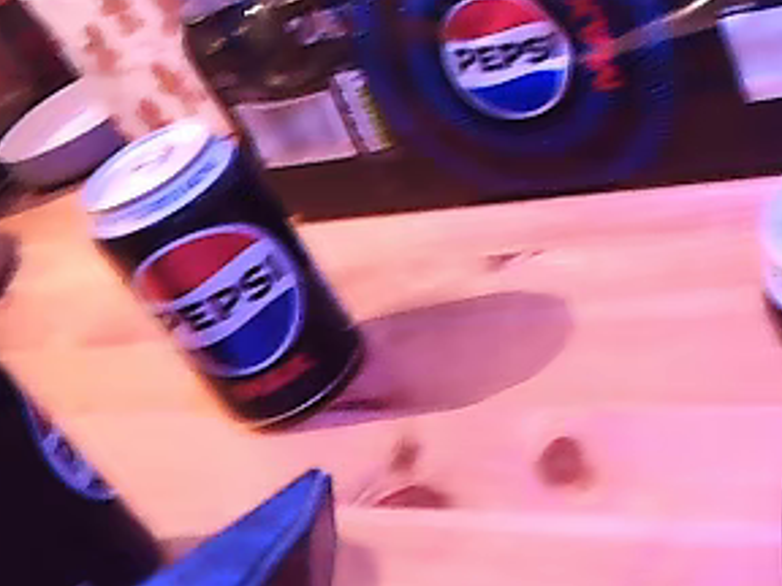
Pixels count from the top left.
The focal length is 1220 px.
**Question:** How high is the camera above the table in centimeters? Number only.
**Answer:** 26.5

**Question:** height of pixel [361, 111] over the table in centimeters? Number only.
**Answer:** 5.8

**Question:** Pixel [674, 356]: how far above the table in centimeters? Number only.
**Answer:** 0.0

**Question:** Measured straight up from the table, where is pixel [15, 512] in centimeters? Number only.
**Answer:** 6.9

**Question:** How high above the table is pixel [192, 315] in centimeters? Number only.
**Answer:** 6.2

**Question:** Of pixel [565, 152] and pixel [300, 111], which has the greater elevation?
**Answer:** pixel [300, 111]

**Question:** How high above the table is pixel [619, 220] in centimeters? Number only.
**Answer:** 0.0

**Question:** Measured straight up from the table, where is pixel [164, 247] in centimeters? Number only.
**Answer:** 9.3

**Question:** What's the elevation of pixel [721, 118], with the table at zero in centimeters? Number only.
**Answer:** 2.9

